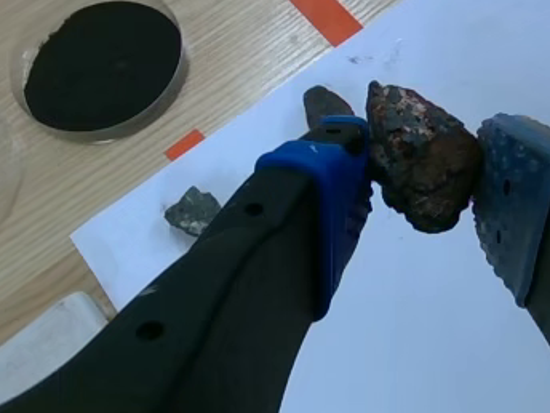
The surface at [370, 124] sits 5.3 inches from the camera.
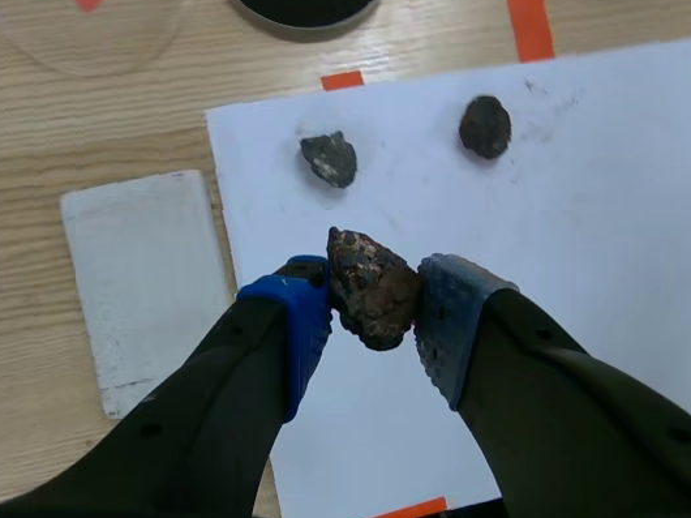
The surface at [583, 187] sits 10.4 inches from the camera.
